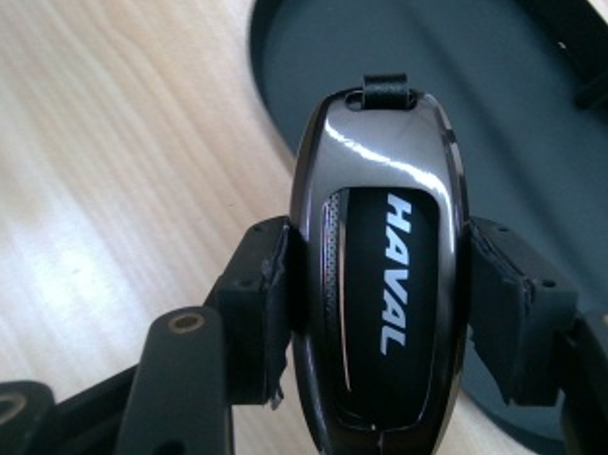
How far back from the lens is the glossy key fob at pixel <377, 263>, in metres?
0.087

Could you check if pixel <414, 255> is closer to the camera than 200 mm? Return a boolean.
true

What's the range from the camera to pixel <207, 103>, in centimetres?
23.1

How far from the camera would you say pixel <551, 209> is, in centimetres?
20.2

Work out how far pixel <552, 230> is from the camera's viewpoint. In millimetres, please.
201

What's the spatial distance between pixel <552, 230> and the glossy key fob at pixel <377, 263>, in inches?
6.3

